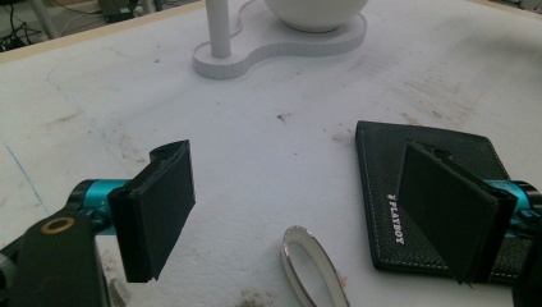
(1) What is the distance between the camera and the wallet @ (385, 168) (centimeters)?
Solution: Depth: 18.9 centimeters.
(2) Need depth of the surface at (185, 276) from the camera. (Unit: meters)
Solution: Its depth is about 0.147 meters.
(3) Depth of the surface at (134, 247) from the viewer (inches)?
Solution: Roughly 2.8 inches.
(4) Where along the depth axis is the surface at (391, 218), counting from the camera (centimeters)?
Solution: Looks like 16.2 centimeters.
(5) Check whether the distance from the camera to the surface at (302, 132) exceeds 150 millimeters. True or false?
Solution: True.
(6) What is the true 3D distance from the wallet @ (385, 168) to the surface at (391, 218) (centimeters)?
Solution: About 3.9 centimeters apart.
